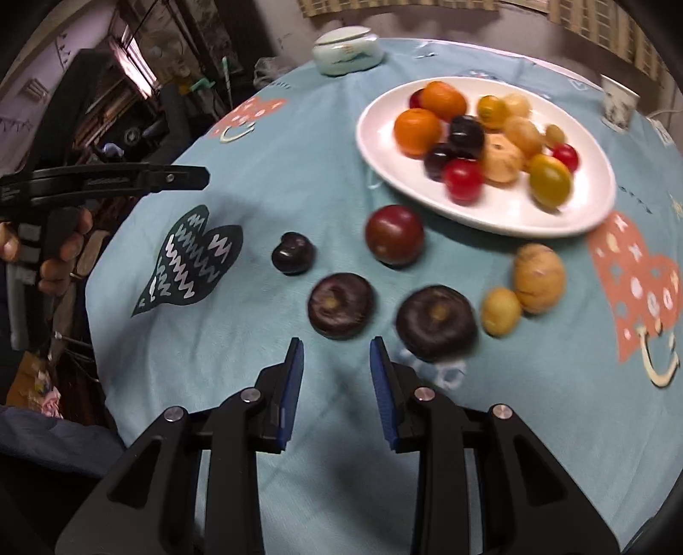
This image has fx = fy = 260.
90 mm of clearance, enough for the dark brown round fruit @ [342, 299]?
Yes.
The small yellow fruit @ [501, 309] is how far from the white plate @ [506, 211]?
86 mm.
